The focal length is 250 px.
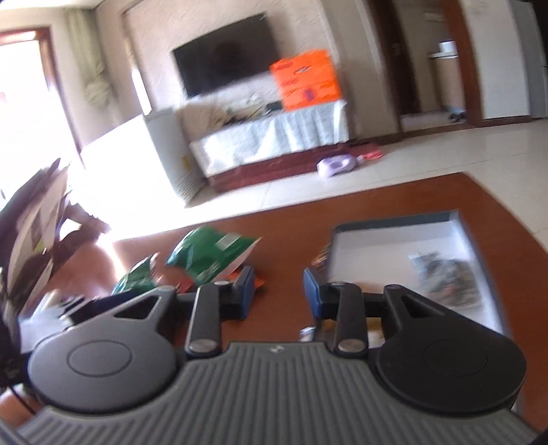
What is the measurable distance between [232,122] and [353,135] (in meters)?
1.095

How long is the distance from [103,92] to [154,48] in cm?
68.5

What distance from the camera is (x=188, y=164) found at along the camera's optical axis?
2.235m

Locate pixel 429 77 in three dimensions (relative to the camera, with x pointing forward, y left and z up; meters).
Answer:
(2.649, -2.041, 1.792)

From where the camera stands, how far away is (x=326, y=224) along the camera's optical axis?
42.4 centimetres

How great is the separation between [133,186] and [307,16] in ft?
6.729

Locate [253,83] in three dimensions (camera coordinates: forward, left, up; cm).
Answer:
(200.6, 21.6, 109.5)

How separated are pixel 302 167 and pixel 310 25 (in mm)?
1230

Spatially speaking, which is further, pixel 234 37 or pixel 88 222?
pixel 234 37

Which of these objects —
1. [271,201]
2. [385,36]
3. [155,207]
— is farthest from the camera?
[385,36]

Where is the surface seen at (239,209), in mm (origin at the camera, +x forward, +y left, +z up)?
(1730, 266, 1)

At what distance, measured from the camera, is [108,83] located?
6.419 feet

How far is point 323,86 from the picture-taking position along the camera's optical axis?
157.2 cm

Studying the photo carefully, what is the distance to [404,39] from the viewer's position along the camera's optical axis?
2.454 metres

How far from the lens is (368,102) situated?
193.0cm

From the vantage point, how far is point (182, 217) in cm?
189.8

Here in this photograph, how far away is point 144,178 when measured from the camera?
185.2 cm

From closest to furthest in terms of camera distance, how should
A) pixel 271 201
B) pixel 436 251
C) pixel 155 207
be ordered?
pixel 436 251 < pixel 271 201 < pixel 155 207

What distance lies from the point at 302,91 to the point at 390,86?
2.747 ft

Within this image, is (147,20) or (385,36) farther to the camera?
(385,36)

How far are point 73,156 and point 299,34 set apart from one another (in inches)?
87.73

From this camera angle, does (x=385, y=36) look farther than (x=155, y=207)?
Yes

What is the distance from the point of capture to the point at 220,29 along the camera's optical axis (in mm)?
1707
